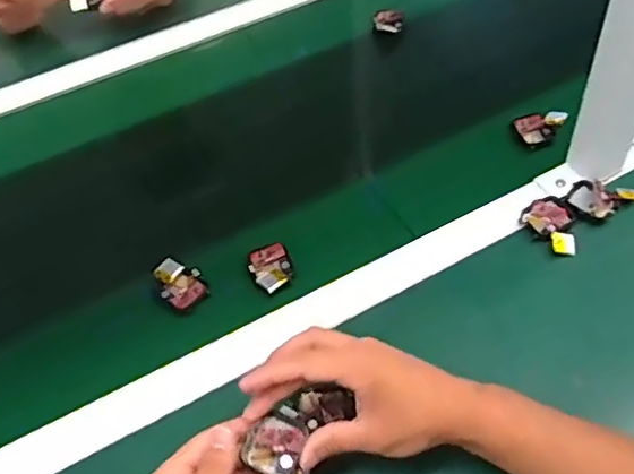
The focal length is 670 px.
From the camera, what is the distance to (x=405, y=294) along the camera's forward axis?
0.597 m

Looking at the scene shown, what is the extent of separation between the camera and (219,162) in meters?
0.878

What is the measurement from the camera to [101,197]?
83.6cm

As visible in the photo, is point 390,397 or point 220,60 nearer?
point 390,397

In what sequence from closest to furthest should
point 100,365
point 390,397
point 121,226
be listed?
point 390,397
point 100,365
point 121,226

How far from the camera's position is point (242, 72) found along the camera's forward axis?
838 millimetres

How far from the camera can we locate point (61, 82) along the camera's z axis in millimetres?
818

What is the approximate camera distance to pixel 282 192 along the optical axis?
35.49 inches

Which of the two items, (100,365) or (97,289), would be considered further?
(97,289)

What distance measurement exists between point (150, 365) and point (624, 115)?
46.3cm

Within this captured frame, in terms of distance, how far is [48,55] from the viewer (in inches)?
34.61

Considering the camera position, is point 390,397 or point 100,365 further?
point 100,365

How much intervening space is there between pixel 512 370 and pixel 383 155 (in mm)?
415

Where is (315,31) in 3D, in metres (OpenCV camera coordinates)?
(-0.001, -0.257, 0.849)

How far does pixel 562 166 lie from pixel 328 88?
34.0 cm

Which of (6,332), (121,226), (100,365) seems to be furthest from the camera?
(121,226)

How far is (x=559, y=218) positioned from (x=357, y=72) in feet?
1.221

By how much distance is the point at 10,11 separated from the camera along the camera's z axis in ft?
2.591

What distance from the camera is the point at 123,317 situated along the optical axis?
23.38 inches

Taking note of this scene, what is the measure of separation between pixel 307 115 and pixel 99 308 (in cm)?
39.1

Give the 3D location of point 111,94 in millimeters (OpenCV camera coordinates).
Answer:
(-239, -166, 811)

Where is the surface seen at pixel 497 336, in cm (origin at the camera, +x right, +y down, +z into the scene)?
(15.9, 8.8, 57.2)

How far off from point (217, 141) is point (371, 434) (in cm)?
52.8
